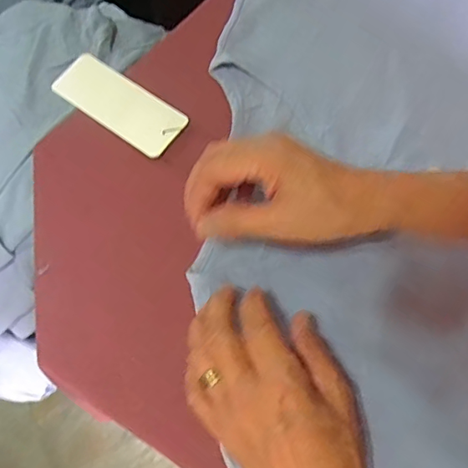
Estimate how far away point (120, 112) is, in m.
0.419
